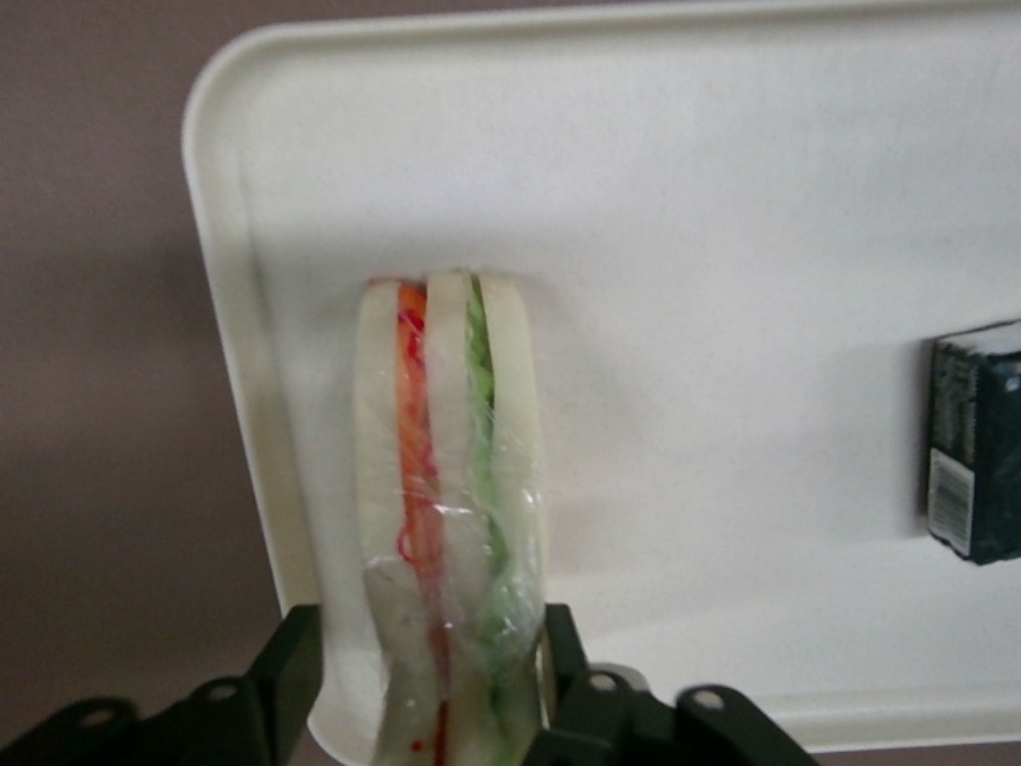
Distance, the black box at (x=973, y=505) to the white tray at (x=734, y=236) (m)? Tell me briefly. approx 0.115 m
